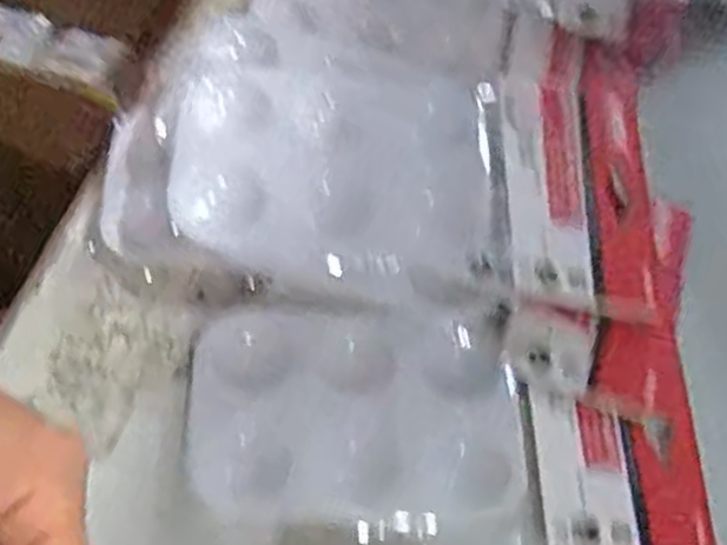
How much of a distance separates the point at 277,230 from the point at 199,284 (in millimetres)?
51

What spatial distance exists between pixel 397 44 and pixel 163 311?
16.4 cm

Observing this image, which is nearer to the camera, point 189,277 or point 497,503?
point 497,503

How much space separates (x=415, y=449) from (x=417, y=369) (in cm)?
3.4

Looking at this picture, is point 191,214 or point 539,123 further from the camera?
point 539,123

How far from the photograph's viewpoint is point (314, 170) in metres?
0.36

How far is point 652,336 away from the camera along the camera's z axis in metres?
0.36

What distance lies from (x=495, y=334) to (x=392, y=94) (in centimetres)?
11.0

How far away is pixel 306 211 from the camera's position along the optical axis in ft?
1.17

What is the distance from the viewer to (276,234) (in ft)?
1.16

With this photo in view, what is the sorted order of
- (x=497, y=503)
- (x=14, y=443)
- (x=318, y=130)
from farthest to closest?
(x=318, y=130) > (x=497, y=503) > (x=14, y=443)

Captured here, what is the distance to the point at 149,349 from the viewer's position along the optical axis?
36.0cm

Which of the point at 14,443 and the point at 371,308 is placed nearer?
the point at 14,443

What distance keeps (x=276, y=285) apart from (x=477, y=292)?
0.08 metres

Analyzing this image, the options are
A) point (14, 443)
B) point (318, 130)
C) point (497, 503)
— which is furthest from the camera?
point (318, 130)

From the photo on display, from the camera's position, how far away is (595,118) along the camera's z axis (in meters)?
0.41

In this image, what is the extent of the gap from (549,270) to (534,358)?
3.5cm

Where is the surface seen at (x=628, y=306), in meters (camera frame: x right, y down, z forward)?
(0.103, 0.014, 0.367)

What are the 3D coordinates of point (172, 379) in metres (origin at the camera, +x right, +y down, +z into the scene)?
(-0.075, 0.042, 0.351)

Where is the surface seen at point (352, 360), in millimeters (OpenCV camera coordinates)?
(-4, 34, 352)

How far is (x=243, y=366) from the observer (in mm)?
350

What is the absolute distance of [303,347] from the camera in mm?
353

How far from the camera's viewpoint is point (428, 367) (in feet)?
1.17
